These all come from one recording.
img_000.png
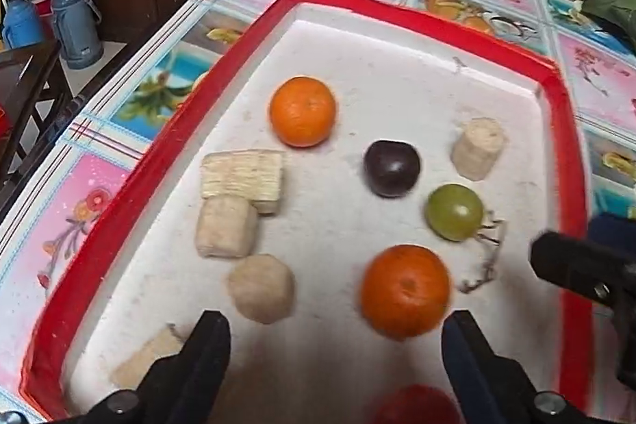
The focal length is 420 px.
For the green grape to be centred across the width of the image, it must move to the left.
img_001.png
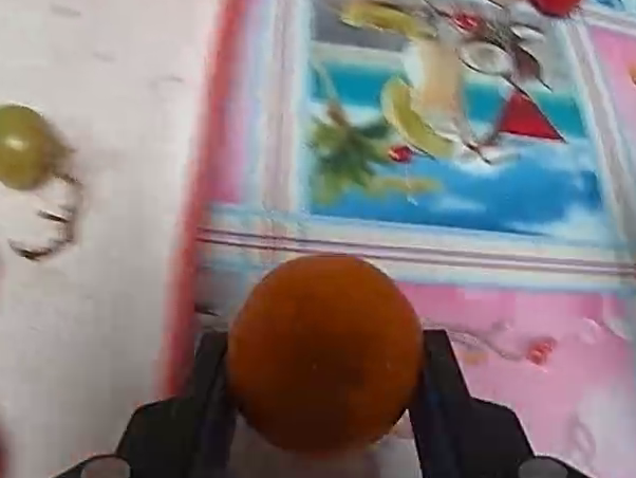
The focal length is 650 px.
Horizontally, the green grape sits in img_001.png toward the left.
